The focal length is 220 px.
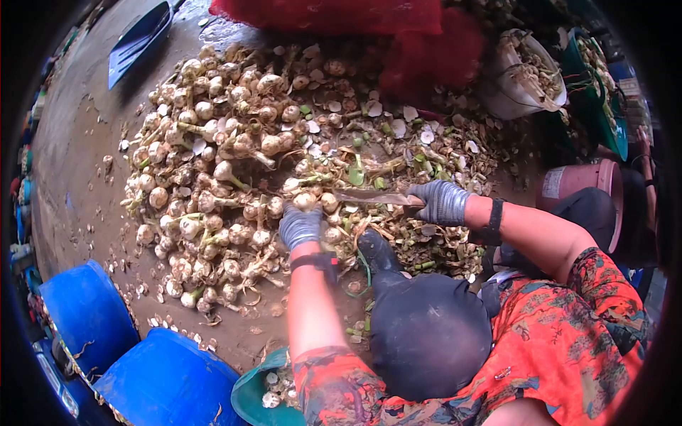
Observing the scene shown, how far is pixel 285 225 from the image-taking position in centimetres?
46.2

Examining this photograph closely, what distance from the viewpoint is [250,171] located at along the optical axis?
50.6 centimetres

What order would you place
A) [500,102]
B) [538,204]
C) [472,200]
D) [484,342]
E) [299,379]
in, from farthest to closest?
[538,204], [500,102], [472,200], [299,379], [484,342]

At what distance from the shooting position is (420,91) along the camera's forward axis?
0.501 m

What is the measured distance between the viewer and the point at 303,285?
0.363m

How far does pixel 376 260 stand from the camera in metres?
0.544

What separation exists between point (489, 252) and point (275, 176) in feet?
2.217

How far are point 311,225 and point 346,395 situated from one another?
32.4 centimetres

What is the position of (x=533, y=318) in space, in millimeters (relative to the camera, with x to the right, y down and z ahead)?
(201, 101, 144)

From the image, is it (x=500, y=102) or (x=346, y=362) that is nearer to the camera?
(x=346, y=362)

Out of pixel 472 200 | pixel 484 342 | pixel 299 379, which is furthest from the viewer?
pixel 472 200

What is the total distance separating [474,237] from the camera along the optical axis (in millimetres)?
357

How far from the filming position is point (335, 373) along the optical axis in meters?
0.237

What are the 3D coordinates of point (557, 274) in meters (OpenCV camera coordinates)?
(0.366, 0.090, 0.222)

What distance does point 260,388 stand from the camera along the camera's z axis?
22.00 inches

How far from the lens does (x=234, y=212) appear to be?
547 millimetres

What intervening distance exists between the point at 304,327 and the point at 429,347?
20.7 cm

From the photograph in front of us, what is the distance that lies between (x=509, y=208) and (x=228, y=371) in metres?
0.923

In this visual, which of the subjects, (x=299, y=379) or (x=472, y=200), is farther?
(x=472, y=200)

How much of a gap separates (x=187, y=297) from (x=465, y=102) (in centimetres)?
104.9

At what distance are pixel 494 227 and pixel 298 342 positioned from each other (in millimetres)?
363

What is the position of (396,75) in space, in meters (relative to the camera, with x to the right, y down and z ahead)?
(0.140, -0.373, 0.454)
